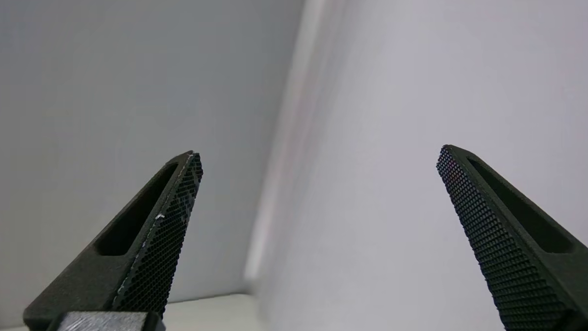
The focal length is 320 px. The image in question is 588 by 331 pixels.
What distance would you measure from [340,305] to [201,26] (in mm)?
397

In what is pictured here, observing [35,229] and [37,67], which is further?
[35,229]

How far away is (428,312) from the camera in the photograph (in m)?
0.284

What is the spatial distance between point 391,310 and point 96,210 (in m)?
0.423

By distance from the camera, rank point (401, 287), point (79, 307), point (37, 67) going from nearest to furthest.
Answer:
point (79, 307) < point (401, 287) < point (37, 67)

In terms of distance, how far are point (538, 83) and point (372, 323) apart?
277 mm

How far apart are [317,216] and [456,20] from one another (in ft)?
0.943

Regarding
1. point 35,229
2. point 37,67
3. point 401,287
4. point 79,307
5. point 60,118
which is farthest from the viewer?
point 35,229

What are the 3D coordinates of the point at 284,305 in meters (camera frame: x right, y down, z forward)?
(-0.017, 0.237, 0.537)

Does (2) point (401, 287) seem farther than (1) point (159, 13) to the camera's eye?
No

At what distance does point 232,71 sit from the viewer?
45.3 cm

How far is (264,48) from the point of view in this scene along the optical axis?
455mm

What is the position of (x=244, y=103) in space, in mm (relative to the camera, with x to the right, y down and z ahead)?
(-73, -93, 482)

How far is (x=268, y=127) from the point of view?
516 millimetres

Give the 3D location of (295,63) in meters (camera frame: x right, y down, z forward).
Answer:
(0.003, -0.153, 0.484)

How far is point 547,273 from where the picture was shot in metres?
0.071

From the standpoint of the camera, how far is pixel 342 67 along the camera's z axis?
412 mm

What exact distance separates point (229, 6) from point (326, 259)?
35.5cm

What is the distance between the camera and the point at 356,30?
390 millimetres

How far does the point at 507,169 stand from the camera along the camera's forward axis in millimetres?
234

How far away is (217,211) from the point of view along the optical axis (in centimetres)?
55.3

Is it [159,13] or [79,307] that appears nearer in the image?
[79,307]

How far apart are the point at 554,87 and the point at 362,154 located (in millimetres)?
193
